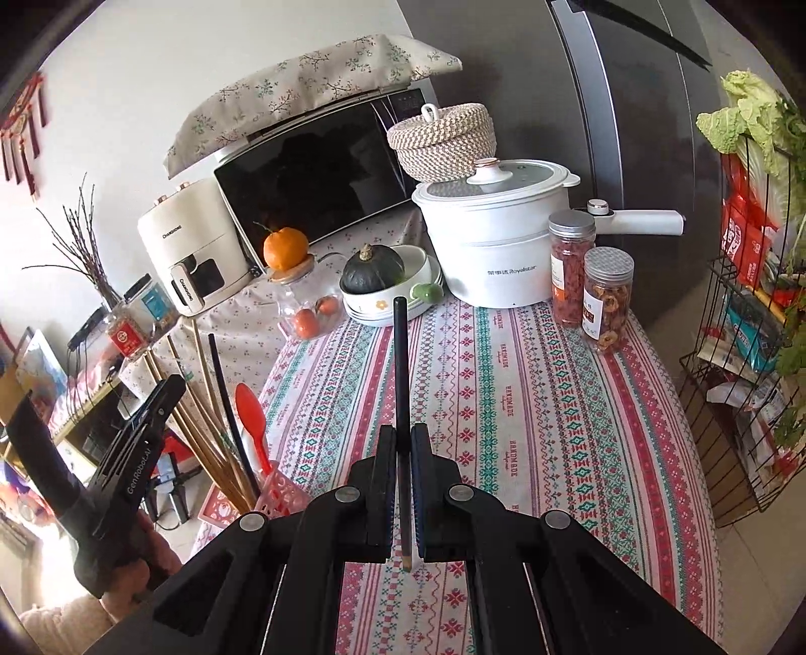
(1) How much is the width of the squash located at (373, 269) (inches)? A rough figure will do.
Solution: 4
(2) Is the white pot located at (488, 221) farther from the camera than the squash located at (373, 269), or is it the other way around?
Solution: squash
